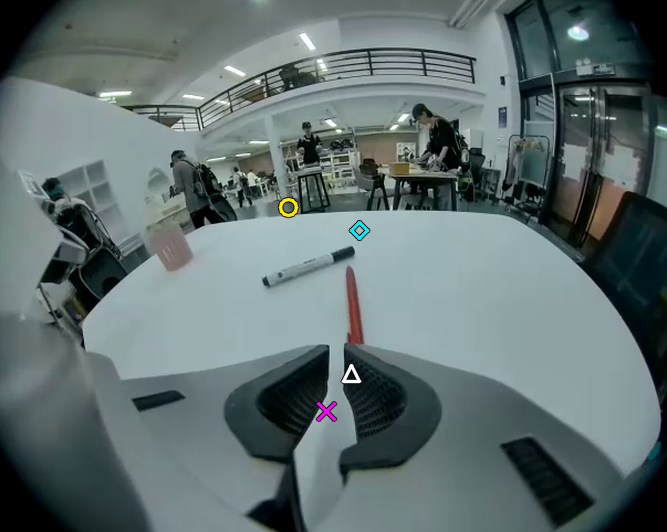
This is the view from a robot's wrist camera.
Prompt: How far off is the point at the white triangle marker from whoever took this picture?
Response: About 9.2 cm from the camera.

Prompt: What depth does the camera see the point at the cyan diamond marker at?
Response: Close to 35.3 cm.

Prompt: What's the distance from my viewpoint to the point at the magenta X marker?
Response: Roughly 10.3 cm from the viewpoint.

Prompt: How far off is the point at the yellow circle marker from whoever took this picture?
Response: 370.2 cm from the camera.

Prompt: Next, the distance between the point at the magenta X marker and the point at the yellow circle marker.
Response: ~402.4 cm

